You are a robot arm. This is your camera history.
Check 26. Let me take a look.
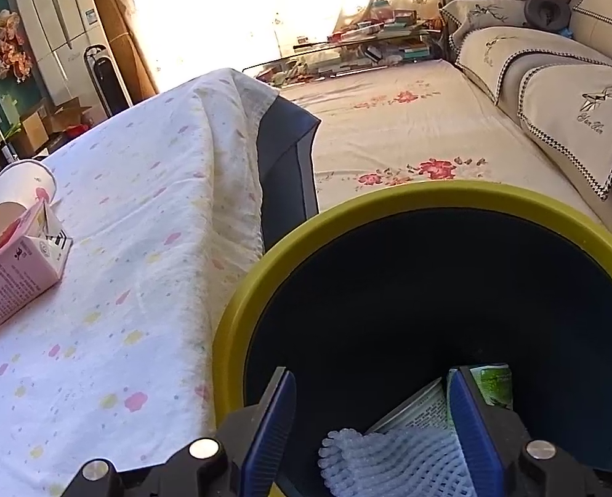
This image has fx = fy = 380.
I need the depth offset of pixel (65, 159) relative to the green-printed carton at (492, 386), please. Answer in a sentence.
Pixel (65, 159) is farther from the camera than the green-printed carton at (492, 386) by 0.124 m.
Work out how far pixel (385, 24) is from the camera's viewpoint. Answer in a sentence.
The camera sees pixel (385, 24) at a depth of 2.111 m.
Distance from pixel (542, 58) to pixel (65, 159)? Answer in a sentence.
The distance from pixel (65, 159) to pixel (542, 58) is 1.414 m.
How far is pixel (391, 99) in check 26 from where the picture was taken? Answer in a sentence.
The estimated depth of pixel (391, 99) in check 26 from the camera is 1.676 m.
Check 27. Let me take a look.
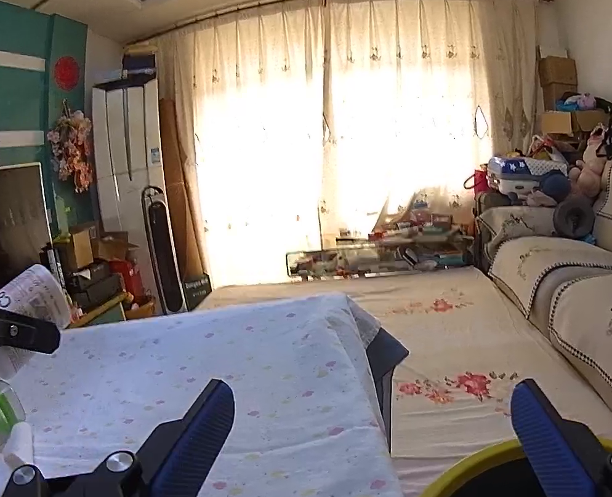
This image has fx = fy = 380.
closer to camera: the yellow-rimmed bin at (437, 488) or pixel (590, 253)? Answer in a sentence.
Between the yellow-rimmed bin at (437, 488) and pixel (590, 253), the one closer to the camera is the yellow-rimmed bin at (437, 488).
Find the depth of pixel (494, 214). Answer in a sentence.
The distance from the camera to pixel (494, 214) is 1.975 m.
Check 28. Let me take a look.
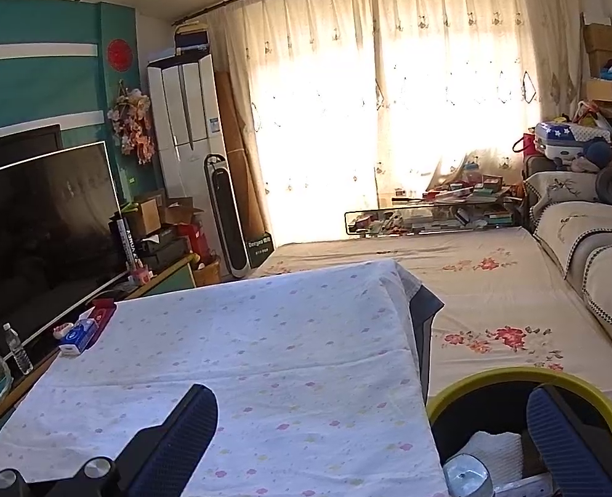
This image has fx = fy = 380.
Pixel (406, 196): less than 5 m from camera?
Yep
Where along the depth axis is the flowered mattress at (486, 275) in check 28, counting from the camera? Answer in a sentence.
The camera sees the flowered mattress at (486, 275) in check 28 at a depth of 1.721 m.
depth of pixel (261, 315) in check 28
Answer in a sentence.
The camera's distance to pixel (261, 315) in check 28 comes out to 0.579 m.
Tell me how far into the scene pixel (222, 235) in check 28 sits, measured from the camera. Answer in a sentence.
Pixel (222, 235) in check 28 lies at roughly 2.769 m from the camera.
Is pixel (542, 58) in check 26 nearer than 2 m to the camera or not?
Yep
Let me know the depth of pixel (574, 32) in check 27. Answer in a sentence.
The estimated depth of pixel (574, 32) in check 27 from the camera is 1.995 m.
